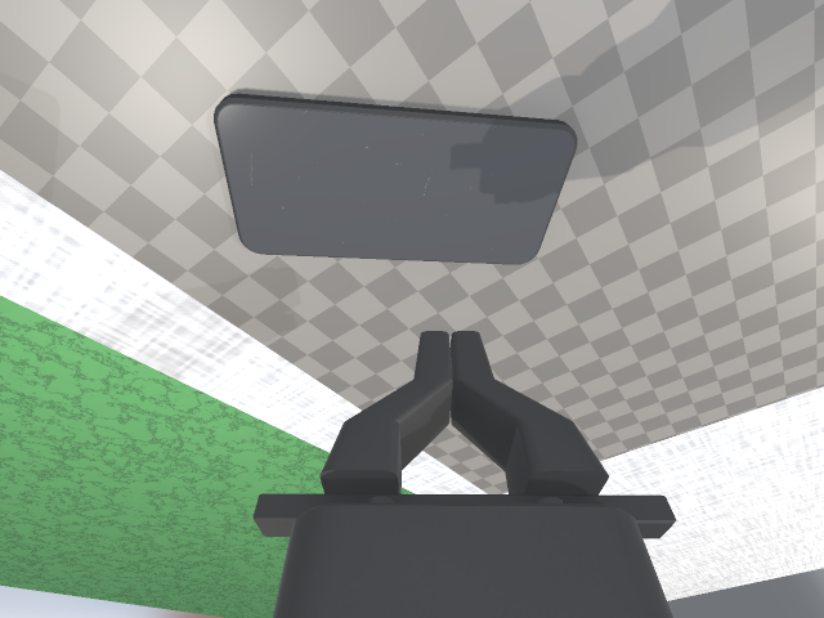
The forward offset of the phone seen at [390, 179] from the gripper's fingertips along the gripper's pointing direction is 8.5 centimetres.
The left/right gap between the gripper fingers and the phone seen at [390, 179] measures 2.1 centimetres left.
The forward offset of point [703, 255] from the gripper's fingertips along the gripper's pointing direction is 10.7 centimetres.
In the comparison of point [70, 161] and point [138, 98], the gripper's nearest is point [138, 98].
